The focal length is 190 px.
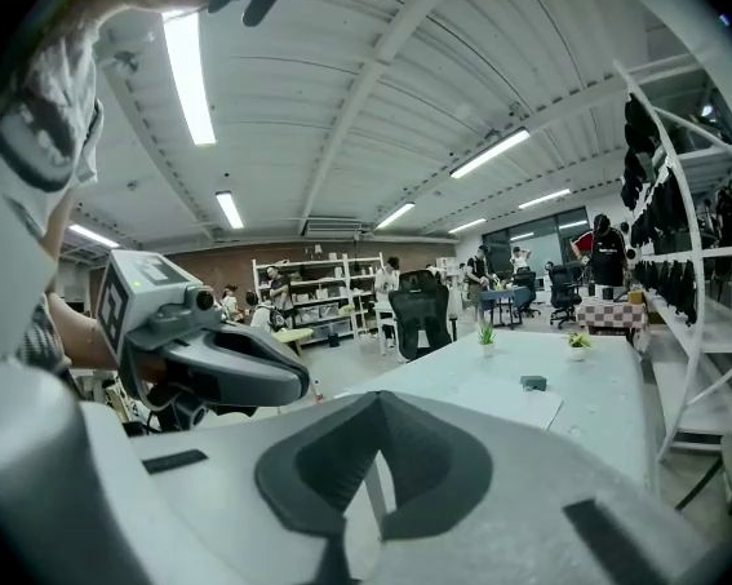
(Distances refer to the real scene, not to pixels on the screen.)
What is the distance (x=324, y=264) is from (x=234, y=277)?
215.5 centimetres

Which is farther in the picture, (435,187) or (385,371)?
(435,187)

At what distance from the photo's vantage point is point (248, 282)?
4143 mm

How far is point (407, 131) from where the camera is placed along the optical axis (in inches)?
80.33

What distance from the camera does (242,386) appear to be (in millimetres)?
105

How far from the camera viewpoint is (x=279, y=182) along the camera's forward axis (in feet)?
9.17

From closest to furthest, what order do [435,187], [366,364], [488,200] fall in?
[366,364]
[435,187]
[488,200]

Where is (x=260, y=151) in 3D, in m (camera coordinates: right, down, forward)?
(-1.383, -1.813, 2.029)

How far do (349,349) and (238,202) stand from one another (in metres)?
3.47

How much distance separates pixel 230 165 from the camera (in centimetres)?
211.6

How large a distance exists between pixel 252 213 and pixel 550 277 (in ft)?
19.80

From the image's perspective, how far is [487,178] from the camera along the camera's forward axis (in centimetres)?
316.2

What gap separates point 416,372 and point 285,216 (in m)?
4.41

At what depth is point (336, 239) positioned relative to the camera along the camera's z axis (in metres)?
5.04

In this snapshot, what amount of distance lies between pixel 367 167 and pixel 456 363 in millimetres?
3157

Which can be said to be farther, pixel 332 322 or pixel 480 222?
pixel 480 222

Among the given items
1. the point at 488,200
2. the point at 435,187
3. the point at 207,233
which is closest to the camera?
the point at 435,187

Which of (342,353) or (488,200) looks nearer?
(342,353)

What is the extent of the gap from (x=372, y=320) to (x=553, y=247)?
17.464ft

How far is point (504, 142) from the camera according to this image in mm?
1619

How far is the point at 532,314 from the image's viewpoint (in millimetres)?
3753

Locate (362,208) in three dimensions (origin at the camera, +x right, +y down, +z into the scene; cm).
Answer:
(-10.1, -194.4, 428.6)

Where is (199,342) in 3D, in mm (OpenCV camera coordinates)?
(-124, 37, 118)
